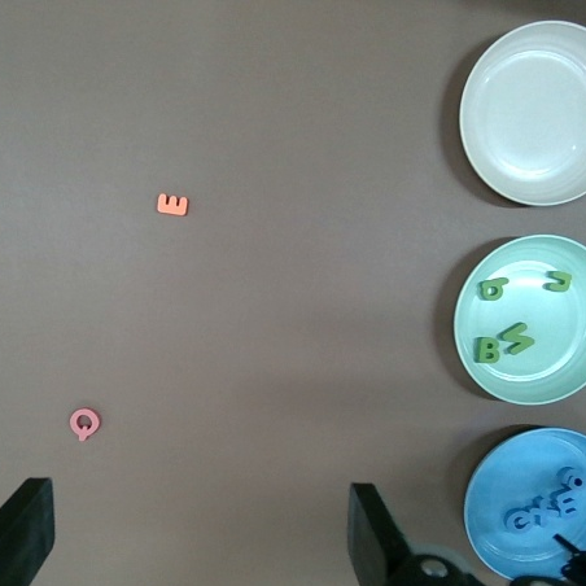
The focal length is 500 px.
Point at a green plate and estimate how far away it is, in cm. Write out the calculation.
Pixel: (580, 324)
Opposite edges: (537, 235), (537, 405)
Size in the image = 405 - 235 = 170 px
Physical size ≈ 19.9 cm
Depth = focal length · physical size / size in the image = 500 · 19.9 / 170 = 58.5 cm
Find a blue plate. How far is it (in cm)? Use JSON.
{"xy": [502, 485], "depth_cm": 61.4}
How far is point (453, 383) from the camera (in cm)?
60.3
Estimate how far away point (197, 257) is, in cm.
57.2
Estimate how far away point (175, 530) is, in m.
0.61
